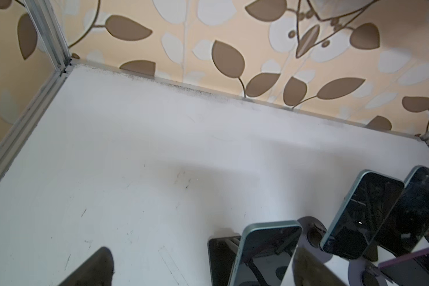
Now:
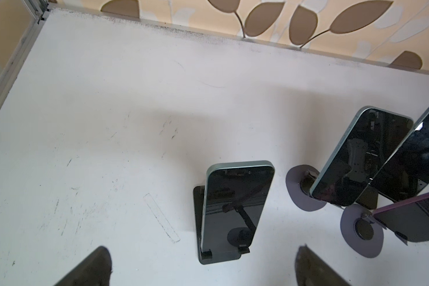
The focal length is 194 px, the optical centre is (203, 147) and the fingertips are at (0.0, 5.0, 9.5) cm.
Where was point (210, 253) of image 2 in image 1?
out of view
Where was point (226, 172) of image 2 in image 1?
[260, 230]
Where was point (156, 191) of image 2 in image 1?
[171, 245]
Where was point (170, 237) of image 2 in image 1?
out of view
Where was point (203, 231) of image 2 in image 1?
out of view
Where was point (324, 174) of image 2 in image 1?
[333, 229]
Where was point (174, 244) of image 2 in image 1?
out of view
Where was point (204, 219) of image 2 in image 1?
[233, 279]
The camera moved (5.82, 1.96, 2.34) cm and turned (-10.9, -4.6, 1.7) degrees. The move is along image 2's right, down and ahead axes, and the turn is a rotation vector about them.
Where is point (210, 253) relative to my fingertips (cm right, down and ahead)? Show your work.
Same point in image 1: out of view, so can't triangulate
Depth ≈ 28.1 cm
Right of the camera ≈ 0.9 cm
Down from the camera ≈ 14.5 cm
Offset = (right, down, depth) - fingertips = (0.9, 14.5, 28.1) - (0.0, 5.0, 9.5) = (0.9, 9.5, 18.6) cm
Between the fingers? no
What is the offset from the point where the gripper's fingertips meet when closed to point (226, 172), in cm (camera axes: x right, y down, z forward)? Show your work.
Same point in image 1: (260, 230)
Lens distortion: small
Corrected for the turn = (260, 230) rotated by (10.9, 4.6, -1.7) degrees = (275, 189)
Shift in x = 275 - 226 = 49 px
Pixels from centre = 275 - 203 = 72 px
Depth = (focal length · move right - pixels from centre · move ahead) / shift = (194 · 5.82 - 72 · 2.34) / 49 = (1129.08 - 168.48) / 49 = 960.6 / 49 = 19.6 cm
Right of the camera ≈ 2.2 cm
Down from the camera ≈ 2.4 cm
Offset = (right, down, depth) - fingertips = (2.2, 2.4, 19.6) - (0.0, 5.0, 9.5) = (2.2, -2.6, 10.1) cm
Between the fingers? no
